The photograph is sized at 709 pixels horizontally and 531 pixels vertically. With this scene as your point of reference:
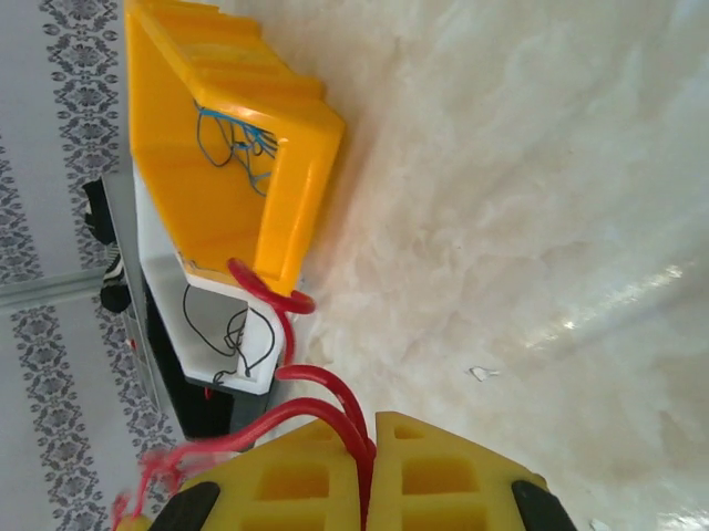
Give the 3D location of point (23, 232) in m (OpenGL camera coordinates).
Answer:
(-0.539, 0.061, -0.702)

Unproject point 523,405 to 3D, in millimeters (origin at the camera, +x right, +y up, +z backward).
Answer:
(72, -58, -185)

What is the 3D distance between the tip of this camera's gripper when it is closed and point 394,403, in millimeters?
177

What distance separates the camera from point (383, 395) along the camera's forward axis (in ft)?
0.889

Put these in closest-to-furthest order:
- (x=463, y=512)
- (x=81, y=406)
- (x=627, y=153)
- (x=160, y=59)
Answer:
1. (x=463, y=512)
2. (x=627, y=153)
3. (x=160, y=59)
4. (x=81, y=406)

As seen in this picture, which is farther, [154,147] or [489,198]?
[154,147]

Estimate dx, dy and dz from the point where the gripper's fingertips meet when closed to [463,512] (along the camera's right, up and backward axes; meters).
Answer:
(0.014, 0.003, 0.035)

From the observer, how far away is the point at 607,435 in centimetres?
15.7

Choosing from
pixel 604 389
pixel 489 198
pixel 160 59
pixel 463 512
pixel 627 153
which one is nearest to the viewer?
pixel 463 512

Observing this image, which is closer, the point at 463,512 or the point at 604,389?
the point at 463,512

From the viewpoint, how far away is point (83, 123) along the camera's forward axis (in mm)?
573

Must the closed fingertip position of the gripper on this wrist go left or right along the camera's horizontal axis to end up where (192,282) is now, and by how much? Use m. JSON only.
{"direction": "left", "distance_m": 0.106}

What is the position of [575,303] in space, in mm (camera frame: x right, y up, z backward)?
(80, -12, -156)

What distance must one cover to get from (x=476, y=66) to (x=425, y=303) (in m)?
0.110

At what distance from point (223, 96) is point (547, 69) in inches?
5.25

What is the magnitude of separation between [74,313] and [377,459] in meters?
0.960

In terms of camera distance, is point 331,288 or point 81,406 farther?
point 81,406

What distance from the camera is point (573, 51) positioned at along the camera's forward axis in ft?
0.454

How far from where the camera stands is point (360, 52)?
0.721ft

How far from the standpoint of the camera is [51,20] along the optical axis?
451 mm

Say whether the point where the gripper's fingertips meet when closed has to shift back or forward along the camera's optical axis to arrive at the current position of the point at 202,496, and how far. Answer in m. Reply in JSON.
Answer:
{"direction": "back", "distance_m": 0.033}

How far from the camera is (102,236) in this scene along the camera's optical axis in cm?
55.6

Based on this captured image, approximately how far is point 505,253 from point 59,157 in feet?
2.157

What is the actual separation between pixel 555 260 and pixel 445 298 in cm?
6.0

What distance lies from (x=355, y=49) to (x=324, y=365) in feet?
0.701

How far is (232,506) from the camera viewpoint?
58 millimetres

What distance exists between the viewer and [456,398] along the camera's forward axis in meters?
0.217
